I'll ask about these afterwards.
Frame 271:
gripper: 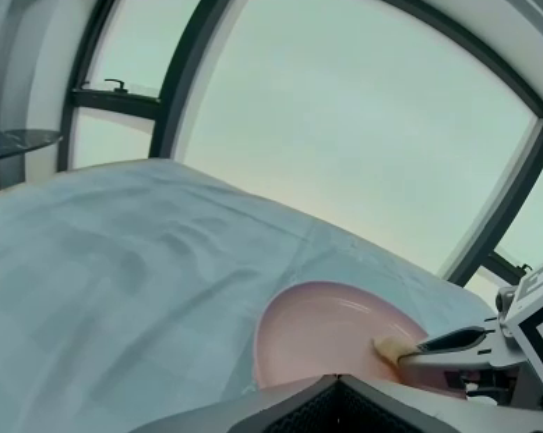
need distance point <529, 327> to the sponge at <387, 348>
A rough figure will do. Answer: Around 14 cm
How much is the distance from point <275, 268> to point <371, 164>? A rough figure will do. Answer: Around 78 cm
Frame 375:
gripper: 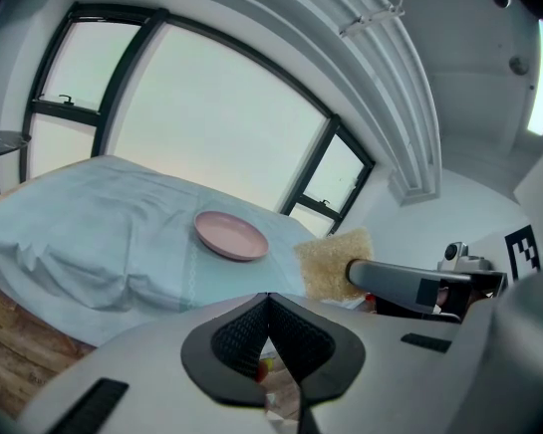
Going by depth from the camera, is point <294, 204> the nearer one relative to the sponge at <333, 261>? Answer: No
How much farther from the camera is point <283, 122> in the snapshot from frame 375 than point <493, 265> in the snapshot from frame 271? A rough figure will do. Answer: 45 cm
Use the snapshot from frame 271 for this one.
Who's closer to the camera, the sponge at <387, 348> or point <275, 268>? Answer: The sponge at <387, 348>
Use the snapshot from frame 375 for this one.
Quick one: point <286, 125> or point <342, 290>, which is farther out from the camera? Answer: Point <286, 125>
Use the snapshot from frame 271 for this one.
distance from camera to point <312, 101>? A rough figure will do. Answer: Around 91 cm
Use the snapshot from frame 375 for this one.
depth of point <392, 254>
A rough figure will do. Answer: Around 180 cm
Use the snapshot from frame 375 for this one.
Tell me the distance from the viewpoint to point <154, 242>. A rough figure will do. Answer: Around 29 cm
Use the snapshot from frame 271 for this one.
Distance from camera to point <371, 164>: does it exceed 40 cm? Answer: Yes
